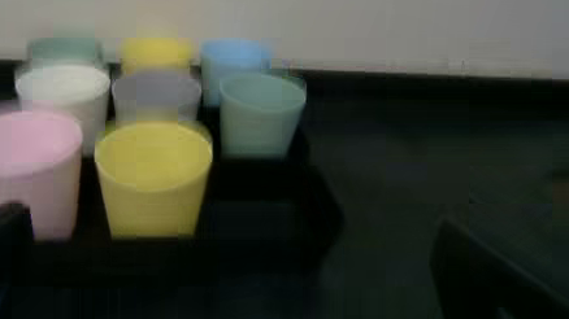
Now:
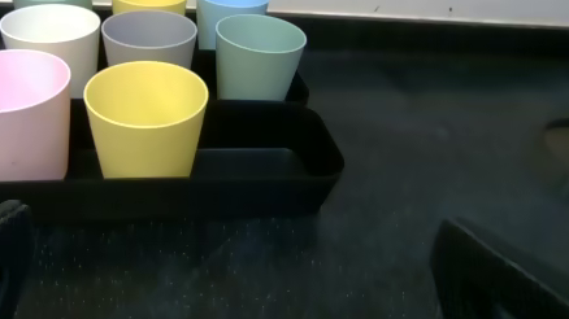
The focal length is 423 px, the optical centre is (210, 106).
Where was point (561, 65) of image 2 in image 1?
[563, 113]
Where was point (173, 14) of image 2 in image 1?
[178, 75]
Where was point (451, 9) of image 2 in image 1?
[454, 62]
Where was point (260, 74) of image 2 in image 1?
[262, 131]
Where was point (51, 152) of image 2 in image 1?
[61, 209]
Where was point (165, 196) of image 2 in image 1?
[170, 254]
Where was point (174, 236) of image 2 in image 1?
[179, 294]
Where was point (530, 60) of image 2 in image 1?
[531, 109]
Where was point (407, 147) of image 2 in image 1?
[409, 200]
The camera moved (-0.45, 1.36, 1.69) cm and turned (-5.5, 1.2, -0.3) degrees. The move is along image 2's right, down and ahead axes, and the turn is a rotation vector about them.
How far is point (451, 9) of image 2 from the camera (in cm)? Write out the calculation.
Match in image 1: (454, 62)
Lens distortion: small
Corrected for the turn = (454, 62) rotated by (5.5, -1.2, 0.3) degrees = (446, 22)
Parallax in y = 22 - 9 = 13 px
Pixels from centre = 22 - 106 = -84 px
Depth = (focal length * move down - pixels from centre * move ahead) / parallax = (423 * 1.36 - (-84) * 1.69) / 13 = (575.28 - (-141.96)) / 13 = 717.24 / 13 = 55.2 cm
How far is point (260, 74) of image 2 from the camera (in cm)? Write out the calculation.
Match in image 1: (262, 131)
Lens distortion: small
Corrected for the turn = (262, 131) rotated by (5.5, -1.2, 0.3) degrees = (253, 91)
Parallax in y = 91 - 74 = 17 px
Pixels from centre = 91 - 106 = -15 px
Depth = (focal length * move down - pixels from centre * move ahead) / parallax = (423 * 1.36 - (-15) * 1.69) / 17 = (575.28 - (-25.35)) / 17 = 600.63 / 17 = 35.3 cm
